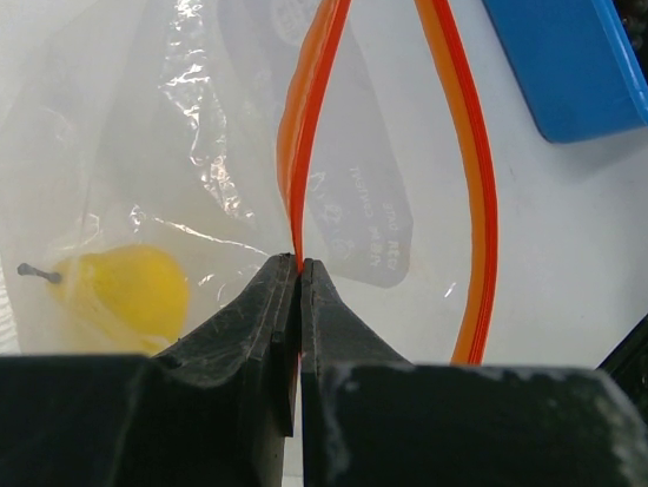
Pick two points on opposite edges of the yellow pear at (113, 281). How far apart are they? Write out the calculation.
Real size ~ 5.5 cm
Opposite edges: (84, 321), (142, 245)
Apparent size = sqrt((142 - 84)**2 + (321 - 245)**2) = 96 px
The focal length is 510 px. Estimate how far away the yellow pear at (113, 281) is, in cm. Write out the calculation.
Depth = focal length * real size / apparent size = 510 * 5.5 / 96 = 29.2 cm
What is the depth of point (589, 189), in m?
0.560
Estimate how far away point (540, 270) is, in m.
0.500
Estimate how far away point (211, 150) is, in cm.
36.8
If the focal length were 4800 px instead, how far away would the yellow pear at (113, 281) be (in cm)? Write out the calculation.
Depth = focal length * real size / apparent size = 4800 * 5.5 / 96 = 275.0 cm
